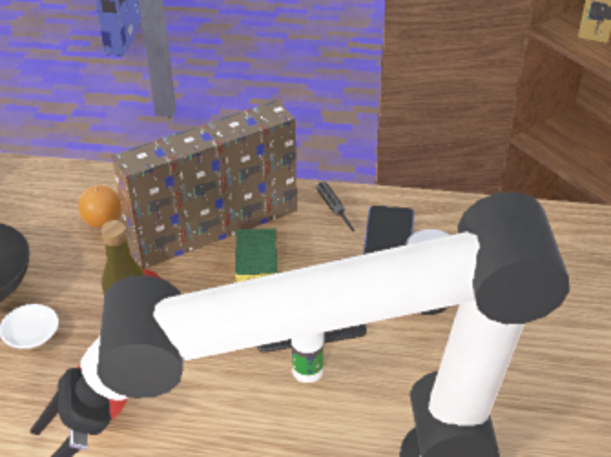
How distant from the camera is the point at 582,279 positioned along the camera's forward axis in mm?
1474

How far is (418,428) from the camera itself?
114.3 centimetres

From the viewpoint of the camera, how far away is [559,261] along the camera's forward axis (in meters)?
0.926

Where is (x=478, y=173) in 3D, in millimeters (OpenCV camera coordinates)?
(442, -139, 2518)

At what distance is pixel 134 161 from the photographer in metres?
1.396

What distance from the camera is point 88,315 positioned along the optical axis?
142.7 cm

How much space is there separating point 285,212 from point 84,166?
0.376 metres

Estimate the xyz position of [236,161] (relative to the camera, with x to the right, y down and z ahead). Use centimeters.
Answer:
(-10.4, -10.1, 145.9)

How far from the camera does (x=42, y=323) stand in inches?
55.55

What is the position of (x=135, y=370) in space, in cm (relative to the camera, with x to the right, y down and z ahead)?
(-17.6, 14.7, 99.8)

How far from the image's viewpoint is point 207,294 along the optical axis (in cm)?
100.6

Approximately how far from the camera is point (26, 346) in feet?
4.458

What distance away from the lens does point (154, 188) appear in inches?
55.51
